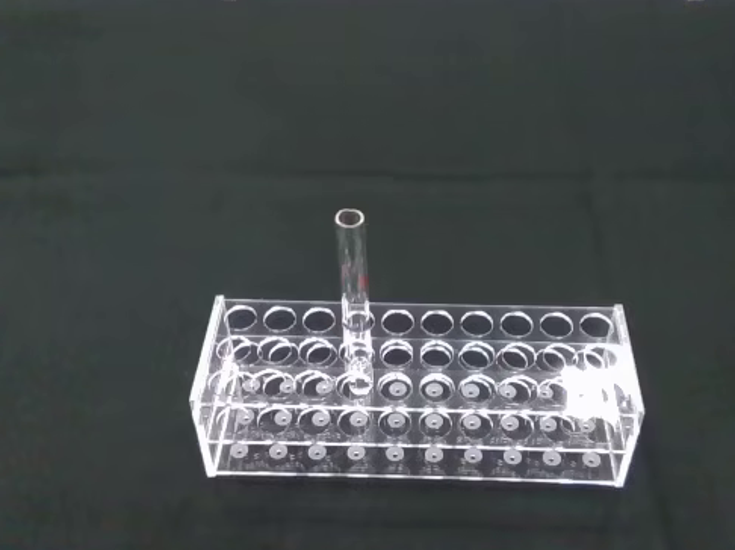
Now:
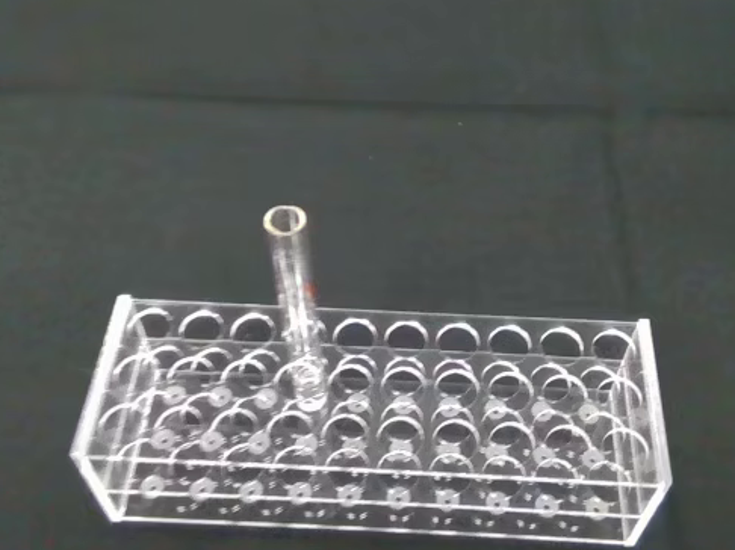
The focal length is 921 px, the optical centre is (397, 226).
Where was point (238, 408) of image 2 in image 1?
[307, 379]
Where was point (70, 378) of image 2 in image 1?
[168, 372]
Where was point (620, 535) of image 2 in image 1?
[611, 476]
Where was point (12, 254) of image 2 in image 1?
[116, 284]
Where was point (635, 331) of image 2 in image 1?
[613, 314]
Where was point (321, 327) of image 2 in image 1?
[371, 316]
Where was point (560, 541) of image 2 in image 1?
[564, 483]
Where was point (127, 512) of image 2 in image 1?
[220, 467]
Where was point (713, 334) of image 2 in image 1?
[679, 332]
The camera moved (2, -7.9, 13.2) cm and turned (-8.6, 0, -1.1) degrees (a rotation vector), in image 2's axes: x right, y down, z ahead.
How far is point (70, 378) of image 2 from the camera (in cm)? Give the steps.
Match in image 1: (168, 372)
Lens distortion: small
Without the rotation = (168, 372) rotated by (8.6, 0, 1.1) degrees = (169, 228)
Shift in y = 228 - 378 = -150 px
Pixels from centre = 228 - 226 = 2 px
Depth = (focal length * move down - pixels from centre * move ahead) / shift = (921 * (-7.9) - 2 * 13.2) / (-150) = (-7275.9 - 26.4) / (-150) = -7302.3 / (-150) = 48.7 cm
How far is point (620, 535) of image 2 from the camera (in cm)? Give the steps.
Match in image 1: (611, 476)
Lens distortion: small
Without the rotation = (611, 476) rotated by (8.6, 0, 1.1) degrees = (601, 336)
Shift in y = 336 - 535 = -199 px
Pixels from centre = 336 - 226 = 110 px
Depth = (focal length * move down - pixels from centre * move ahead) / shift = (921 * (-7.9) - 110 * 13.2) / (-199) = (-7275.9 - 1452) / (-199) = -8727.9 / (-199) = 43.9 cm
